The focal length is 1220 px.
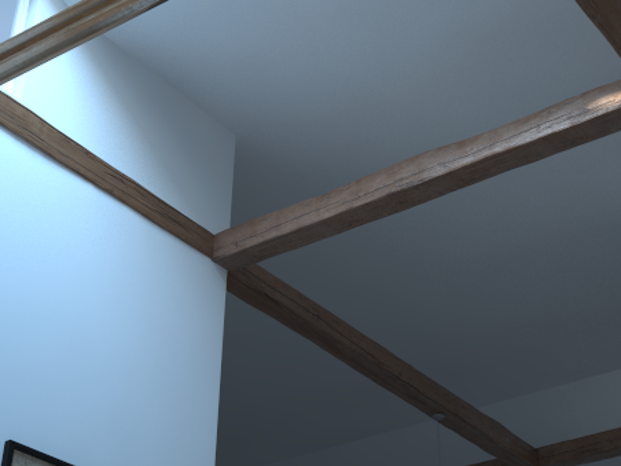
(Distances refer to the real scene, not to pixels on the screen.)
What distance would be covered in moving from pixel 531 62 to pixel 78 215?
208 cm

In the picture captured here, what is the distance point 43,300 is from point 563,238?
10.5 feet

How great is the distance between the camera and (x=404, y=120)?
576 cm

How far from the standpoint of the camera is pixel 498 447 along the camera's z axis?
726 cm

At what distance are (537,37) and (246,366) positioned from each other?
3.61 metres

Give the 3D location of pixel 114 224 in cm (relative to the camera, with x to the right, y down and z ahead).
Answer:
(-78, -3, 497)

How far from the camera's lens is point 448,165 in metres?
4.82

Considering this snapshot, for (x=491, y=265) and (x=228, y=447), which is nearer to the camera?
(x=491, y=265)

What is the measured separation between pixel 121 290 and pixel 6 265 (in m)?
0.58

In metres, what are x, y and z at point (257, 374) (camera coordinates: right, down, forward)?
(-0.35, 0.94, 8.18)

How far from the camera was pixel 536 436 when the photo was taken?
823cm

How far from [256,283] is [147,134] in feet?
2.83

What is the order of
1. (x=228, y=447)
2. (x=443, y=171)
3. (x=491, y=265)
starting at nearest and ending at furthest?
(x=443, y=171), (x=491, y=265), (x=228, y=447)

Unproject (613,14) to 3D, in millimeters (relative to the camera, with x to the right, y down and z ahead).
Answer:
(1013, -731, 4001)

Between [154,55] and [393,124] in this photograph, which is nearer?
[154,55]

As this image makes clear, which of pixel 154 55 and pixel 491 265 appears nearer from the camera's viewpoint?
pixel 154 55

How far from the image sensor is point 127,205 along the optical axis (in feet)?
16.6

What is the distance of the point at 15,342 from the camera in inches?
171

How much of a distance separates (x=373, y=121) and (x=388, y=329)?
7.07ft

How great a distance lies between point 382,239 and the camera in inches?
263

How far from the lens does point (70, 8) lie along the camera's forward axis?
3.72 meters

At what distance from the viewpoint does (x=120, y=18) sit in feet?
11.7

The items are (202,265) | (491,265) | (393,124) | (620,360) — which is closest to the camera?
(202,265)
